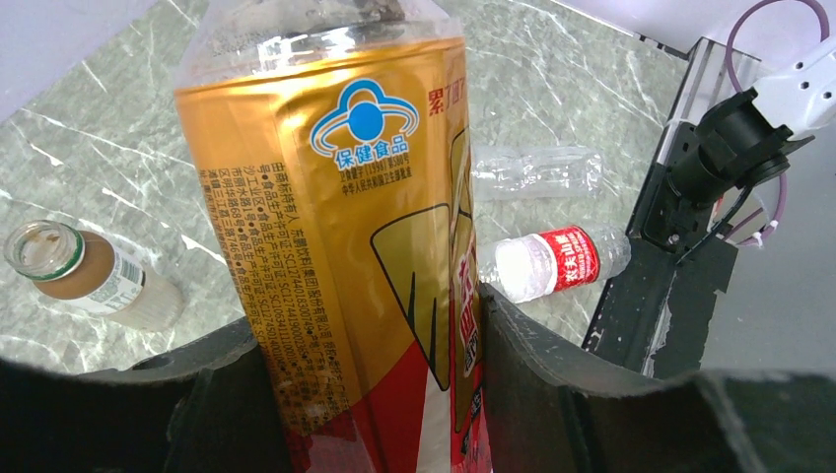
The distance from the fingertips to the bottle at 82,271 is 27 centimetres.
